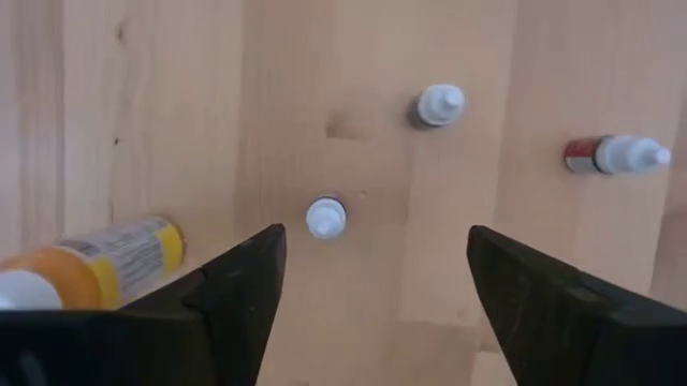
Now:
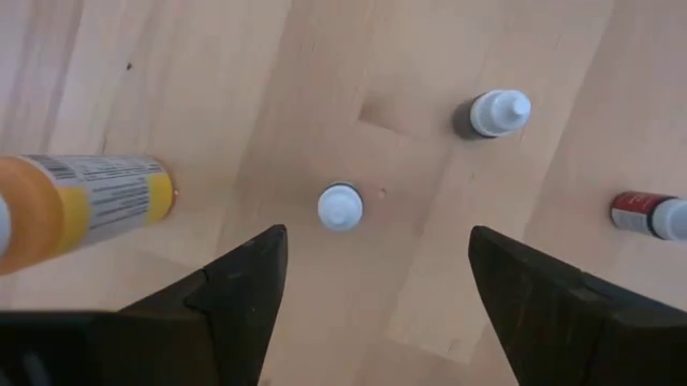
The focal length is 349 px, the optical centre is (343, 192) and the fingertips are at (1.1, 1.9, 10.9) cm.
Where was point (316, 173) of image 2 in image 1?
[300, 192]
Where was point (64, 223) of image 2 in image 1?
[101, 291]
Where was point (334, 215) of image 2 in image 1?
[322, 226]
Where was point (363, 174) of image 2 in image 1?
[341, 182]
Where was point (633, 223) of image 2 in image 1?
[584, 166]
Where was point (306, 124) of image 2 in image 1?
[281, 153]
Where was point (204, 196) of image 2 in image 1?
[209, 237]
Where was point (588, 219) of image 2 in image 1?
[547, 171]
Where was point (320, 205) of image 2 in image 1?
[308, 220]
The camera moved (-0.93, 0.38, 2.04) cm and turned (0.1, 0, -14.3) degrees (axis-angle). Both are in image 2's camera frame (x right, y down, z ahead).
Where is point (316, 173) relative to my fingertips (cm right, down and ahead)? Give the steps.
Match in image 1: (300, 192)
Lens distortion: small
Without the rotation = (300, 192) rotated by (-0.1, 0, 14.3) degrees = (301, 182)
Shift in x = 301 - 316 = -15 px
Pixels from centre = 301 - 343 = -42 px
Depth = (focal length * move right - pixels from centre * move ahead) / shift = (349 * (-0.93) - (-42) * 2.04) / (-15) = (-324.57 - (-85.68)) / (-15) = -238.89 / (-15) = 15.9 cm
Right of the camera = (x - centre x) * depth / focal length = (316 - 343) * 15.9 / 349 = -1.2 cm
Down from the camera = (y - centre y) * depth / focal length = (173 - 192) * 15.9 / 349 = -0.9 cm
From the fingertips = (right, down, depth) - fingertips = (-1.2, -0.9, 15.9) - (1.1, 1.9, 10.9) = (-2.3, -2.8, 5.0) cm
Would the fingertips close on that exact spot? no
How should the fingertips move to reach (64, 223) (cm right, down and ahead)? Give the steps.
Match in image 1: (101, 291)
Lens distortion: small
Without the rotation = (101, 291) rotated by (-0.1, 0, 14.3) degrees = (84, 229)
Shift in x = 84 - 64 = 20 px
Pixels from centre = 84 - 343 = -259 px
Depth = (focal length * move right - pixels from centre * move ahead) / shift = (349 * (-0.93) - (-259) * 2.04) / 20 = (-324.57 - (-528.36)) / 20 = 203.79 / 20 = 10.2 cm
Right of the camera = (x - centre x) * depth / focal length = (64 - 343) * 10.2 / 349 = -8.2 cm
Down from the camera = (y - centre y) * depth / focal length = (223 - 192) * 10.2 / 349 = 0.9 cm
From the fingertips = (right, down, depth) - fingertips = (-8.2, 0.9, 10.2) - (1.1, 1.9, 10.9) = (-9.3, -1.0, -0.7) cm
Would the fingertips close on that exact spot? no
